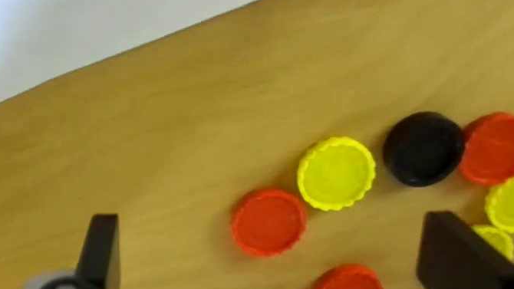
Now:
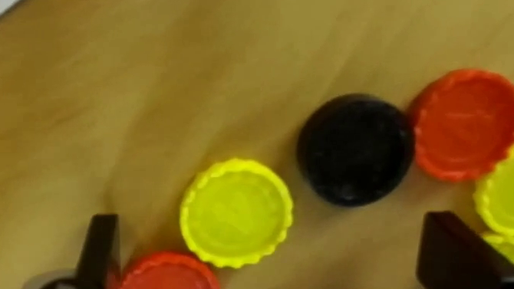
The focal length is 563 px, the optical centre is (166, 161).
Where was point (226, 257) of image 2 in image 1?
[319, 202]
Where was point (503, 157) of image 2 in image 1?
[513, 175]
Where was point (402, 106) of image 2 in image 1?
[462, 127]
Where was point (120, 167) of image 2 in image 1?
[270, 125]
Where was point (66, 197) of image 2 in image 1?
[229, 137]
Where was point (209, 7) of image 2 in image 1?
[363, 34]
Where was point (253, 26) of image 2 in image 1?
[386, 52]
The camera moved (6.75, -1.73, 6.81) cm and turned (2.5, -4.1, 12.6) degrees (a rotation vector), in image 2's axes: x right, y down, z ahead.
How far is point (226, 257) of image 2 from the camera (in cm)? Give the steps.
Same point in image 1: (319, 202)
Lens distortion: small
Without the rotation = (319, 202) rotated by (-2.5, 4.1, -12.6) degrees = (372, 188)
Parallax in x = 372 - 226 = 146 px
Pixels from centre = 372 - 166 = 206 px
Depth = (focal length × move right - pixels from centre × move ahead) / parallax = (563 × 6.75 - 206 × 6.81) / 146 = (3800.25 - 1402.86) / 146 = 2397.39 / 146 = 16.4 cm
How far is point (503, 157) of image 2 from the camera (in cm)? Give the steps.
Same point in image 1: (513, 175)
Lens distortion: small
Without the rotation = (513, 175) rotated by (-2.5, 4.1, -12.6) degrees = (568, 116)
Parallax in x = 568 - 503 = 65 px
Pixels from centre = 568 - 166 = 402 px
Depth = (focal length × move right - pixels from centre × move ahead) / parallax = (563 × 6.75 - 402 × 6.81) / 65 = (3800.25 - 2737.62) / 65 = 1062.63 / 65 = 16.3 cm
